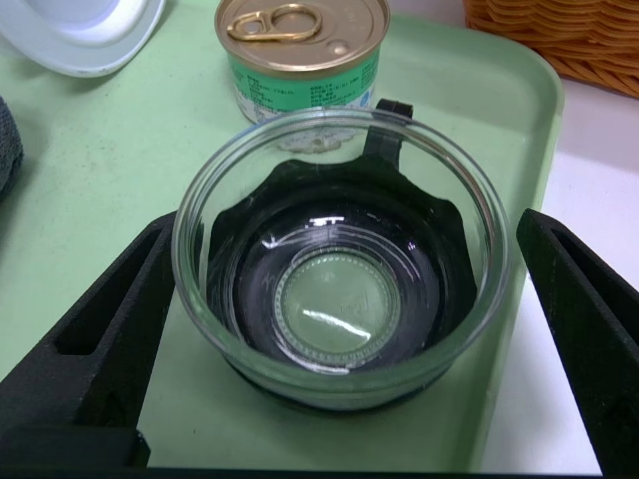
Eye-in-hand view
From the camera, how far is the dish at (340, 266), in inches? The dish at (340, 266) is at a depth of 5.5 in.
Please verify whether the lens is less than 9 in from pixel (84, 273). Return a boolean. true
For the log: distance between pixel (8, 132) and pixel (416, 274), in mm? Measured in 3D, the distance from pixel (8, 132) to pixel (416, 274) is 152 mm.
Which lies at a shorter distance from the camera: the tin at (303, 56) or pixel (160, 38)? In the comparison between the tin at (303, 56) and pixel (160, 38), the closer to the camera is the tin at (303, 56).
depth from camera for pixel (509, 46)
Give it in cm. The range from the camera to pixel (509, 46) is 19.4 cm.
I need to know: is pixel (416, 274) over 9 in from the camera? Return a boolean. false
